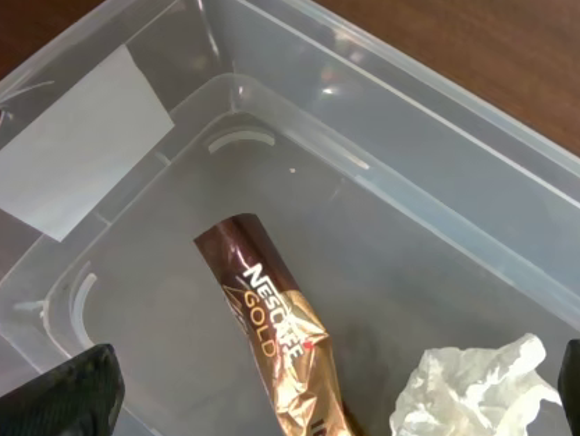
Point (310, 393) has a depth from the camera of 20.1 centimetres.
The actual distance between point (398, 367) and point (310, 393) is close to 5.6 centimetres.
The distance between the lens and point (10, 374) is 24.2 centimetres.
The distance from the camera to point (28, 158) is 19.8 centimetres.
